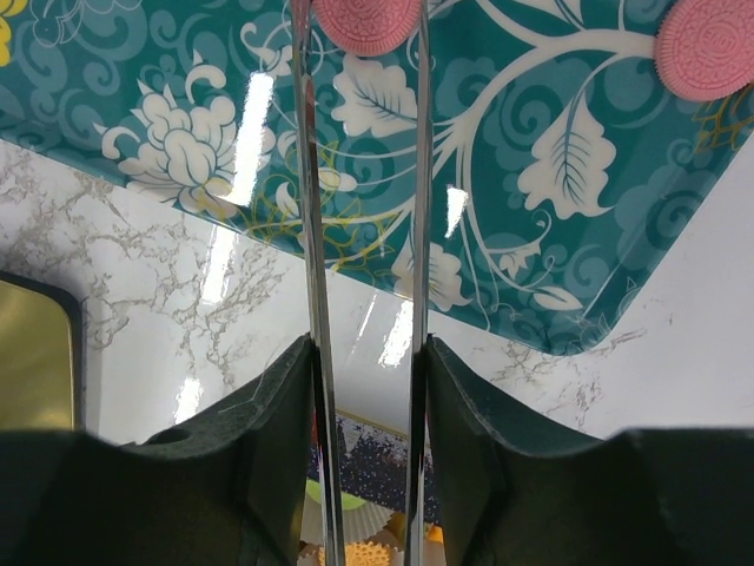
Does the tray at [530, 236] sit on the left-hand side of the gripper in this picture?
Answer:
nope
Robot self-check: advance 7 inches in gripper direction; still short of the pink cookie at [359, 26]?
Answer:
nope
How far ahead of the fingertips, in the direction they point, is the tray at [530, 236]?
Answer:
Moving straight along its axis, the tool tip reaches the level of the tray at [530, 236] after 8.0 centimeters.
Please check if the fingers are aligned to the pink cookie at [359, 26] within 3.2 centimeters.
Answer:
nope
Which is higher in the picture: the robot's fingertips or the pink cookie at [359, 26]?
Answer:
The pink cookie at [359, 26] is higher in the picture.
